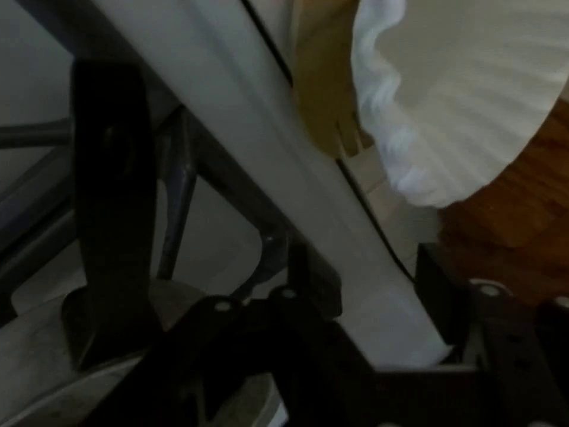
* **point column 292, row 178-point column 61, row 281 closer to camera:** Point column 61, row 281
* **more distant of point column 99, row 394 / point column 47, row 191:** Point column 47, row 191
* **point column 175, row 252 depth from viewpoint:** 22.3cm
